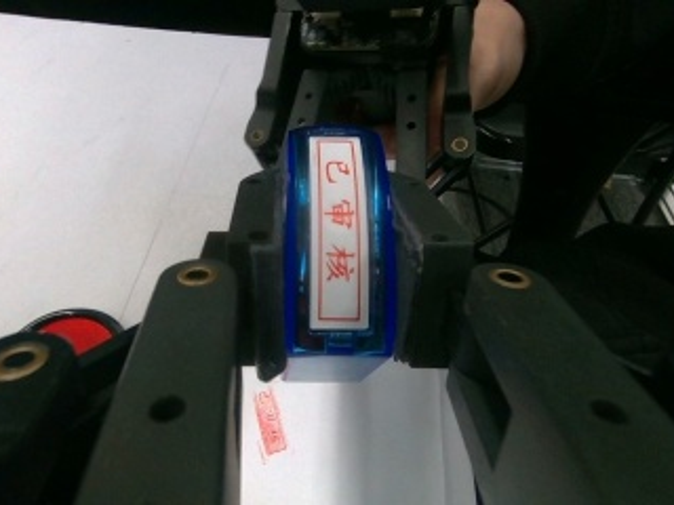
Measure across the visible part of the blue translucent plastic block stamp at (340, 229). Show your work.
Real size ≈ 6.0 cm
Edges: (340, 127), (340, 379)
Size in pixels = 379 − 127 = 252 px
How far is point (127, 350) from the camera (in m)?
0.078
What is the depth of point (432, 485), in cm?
21.8
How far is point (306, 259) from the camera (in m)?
0.096
